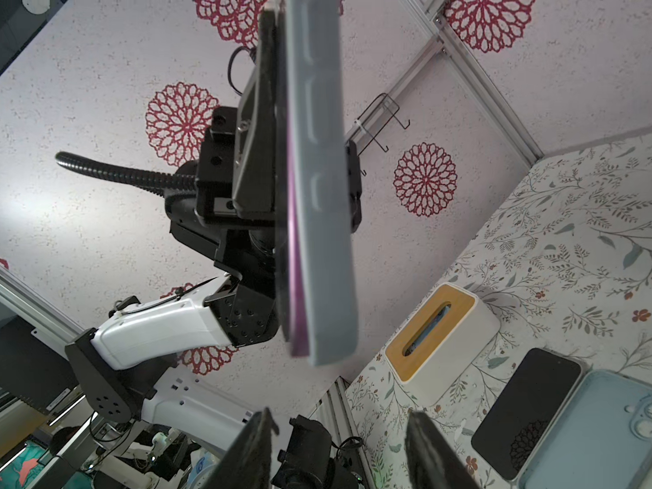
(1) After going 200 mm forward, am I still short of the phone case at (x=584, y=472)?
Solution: No
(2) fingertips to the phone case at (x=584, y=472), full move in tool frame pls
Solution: Right by 0.23 m, down by 0.20 m, forward by 0.11 m
